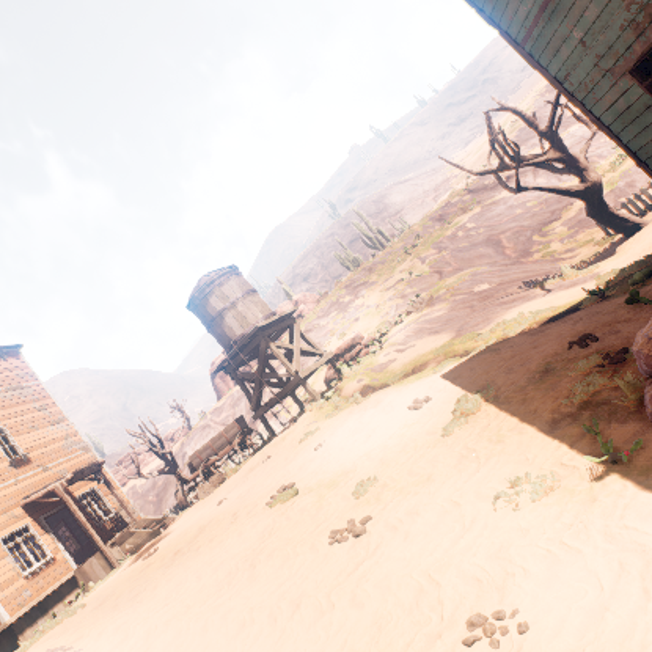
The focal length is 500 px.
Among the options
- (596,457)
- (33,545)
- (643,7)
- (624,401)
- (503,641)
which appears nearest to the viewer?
(503,641)

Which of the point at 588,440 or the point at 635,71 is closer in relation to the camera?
the point at 588,440

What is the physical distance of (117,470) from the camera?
51036 mm

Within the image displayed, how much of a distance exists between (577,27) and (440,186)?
55887mm

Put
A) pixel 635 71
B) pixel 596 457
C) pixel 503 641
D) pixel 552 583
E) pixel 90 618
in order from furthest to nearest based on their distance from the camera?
pixel 90 618 > pixel 635 71 > pixel 596 457 > pixel 552 583 > pixel 503 641

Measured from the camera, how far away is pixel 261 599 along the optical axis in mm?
7042

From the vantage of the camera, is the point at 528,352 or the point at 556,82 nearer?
the point at 556,82

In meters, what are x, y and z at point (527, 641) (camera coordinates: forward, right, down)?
(4.01, 1.51, 2.43)

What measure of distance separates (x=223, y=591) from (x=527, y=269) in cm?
1913

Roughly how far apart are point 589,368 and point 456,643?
16.7 feet

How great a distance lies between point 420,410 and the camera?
11172 mm

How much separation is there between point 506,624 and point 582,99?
8.89 metres

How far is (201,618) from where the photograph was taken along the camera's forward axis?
294 inches

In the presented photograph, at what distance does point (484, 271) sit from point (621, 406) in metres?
19.6

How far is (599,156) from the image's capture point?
106ft

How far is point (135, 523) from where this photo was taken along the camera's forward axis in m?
17.9

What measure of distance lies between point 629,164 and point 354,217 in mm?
45206

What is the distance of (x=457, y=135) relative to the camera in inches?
3186

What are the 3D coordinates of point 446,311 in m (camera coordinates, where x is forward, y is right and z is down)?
(20.46, 4.57, -0.50)

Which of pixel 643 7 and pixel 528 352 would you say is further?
pixel 528 352

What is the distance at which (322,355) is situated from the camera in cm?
1994

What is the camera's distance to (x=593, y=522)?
4.87 metres

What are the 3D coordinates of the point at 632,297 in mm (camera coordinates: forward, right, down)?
(9380, 5144, -455)
